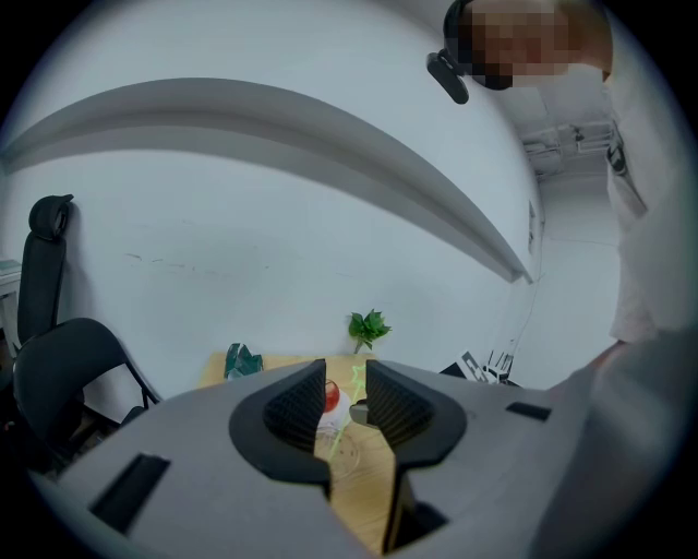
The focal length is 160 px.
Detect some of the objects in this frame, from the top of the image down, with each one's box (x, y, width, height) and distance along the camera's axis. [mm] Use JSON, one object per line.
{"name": "green potted plant", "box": [349, 310, 43, 44], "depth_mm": 630}
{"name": "red apple", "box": [324, 381, 16, 32], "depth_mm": 333}

